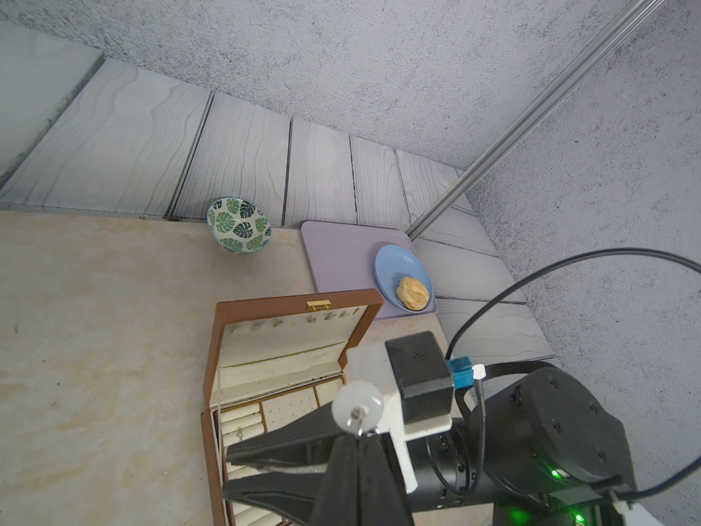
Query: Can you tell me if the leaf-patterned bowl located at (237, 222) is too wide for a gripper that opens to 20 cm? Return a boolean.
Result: False
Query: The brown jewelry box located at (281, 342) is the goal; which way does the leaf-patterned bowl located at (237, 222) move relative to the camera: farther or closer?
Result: Closer
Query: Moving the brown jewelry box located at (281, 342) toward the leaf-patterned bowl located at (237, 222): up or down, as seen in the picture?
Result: Up
